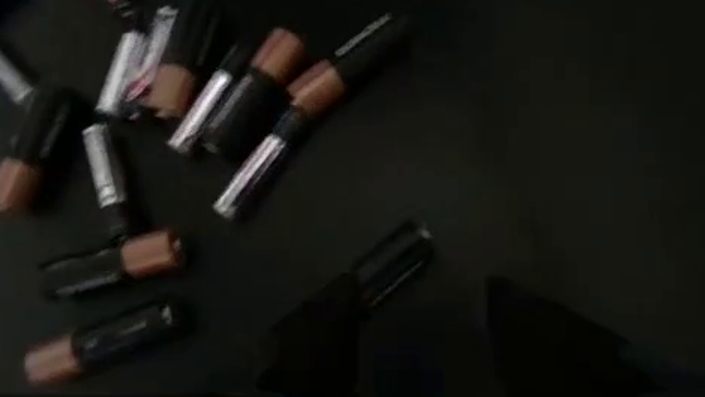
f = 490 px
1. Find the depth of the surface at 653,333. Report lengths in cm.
14.7 centimetres
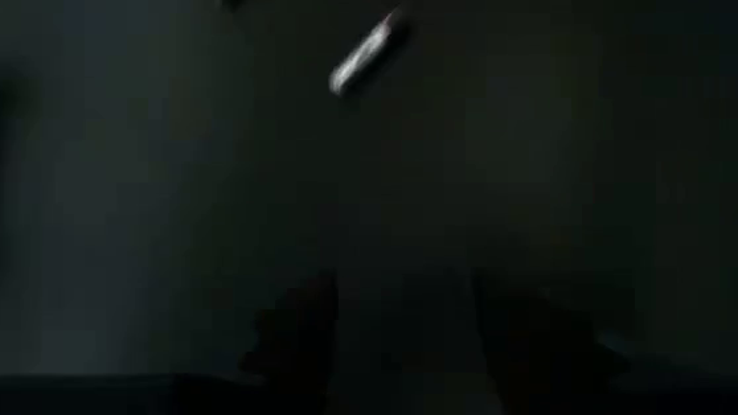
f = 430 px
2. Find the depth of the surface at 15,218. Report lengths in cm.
24.5 centimetres
